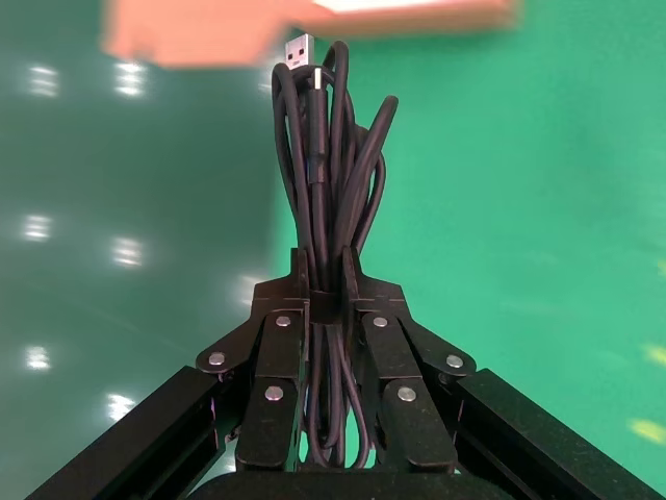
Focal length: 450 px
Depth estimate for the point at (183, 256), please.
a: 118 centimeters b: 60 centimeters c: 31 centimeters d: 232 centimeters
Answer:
b: 60 centimeters
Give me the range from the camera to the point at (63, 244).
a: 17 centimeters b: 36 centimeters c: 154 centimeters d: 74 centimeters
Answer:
d: 74 centimeters
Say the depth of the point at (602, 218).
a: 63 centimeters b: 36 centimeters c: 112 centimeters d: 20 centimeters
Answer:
b: 36 centimeters
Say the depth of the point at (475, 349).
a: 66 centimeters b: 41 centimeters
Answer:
b: 41 centimeters
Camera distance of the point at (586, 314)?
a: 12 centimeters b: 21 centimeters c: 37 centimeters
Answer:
c: 37 centimeters
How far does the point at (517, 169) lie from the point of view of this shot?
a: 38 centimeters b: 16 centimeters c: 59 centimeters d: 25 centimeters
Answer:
a: 38 centimeters
